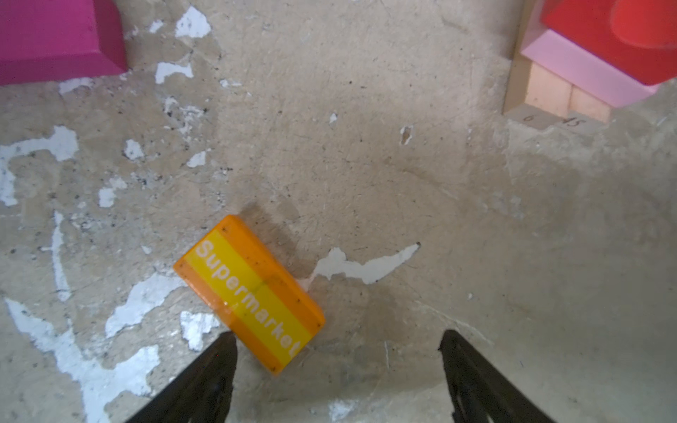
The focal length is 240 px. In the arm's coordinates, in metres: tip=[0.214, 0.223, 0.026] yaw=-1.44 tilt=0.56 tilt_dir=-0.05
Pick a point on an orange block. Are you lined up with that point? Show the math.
Orange block: pixel (249, 293)
Going straight down, the gripper lands at: (330, 327)
Error right in the picture ≈ -0.034 m
Error up in the picture ≈ 0.020 m
Picture right, in the arm's axes = (cos(yaw), sin(yaw)) = (cos(-1.44), sin(-1.44)) = (0.130, -0.991)
Picture up, in the arm's axes = (-sin(yaw), cos(yaw)) = (0.991, 0.130)
Move = error right * picture right + error up * picture up = -0.034 * (0.130, -0.991) + 0.020 * (0.991, 0.130) = (0.015, 0.036) m
New position = tip + move = (0.214, 0.223) + (0.015, 0.036) = (0.229, 0.259) m
Distance to move = sqrt(0.015^2 + 0.036^2) = 0.039 m
Lined up (within 0.02 m)? 0.039 >= 0.02, so no
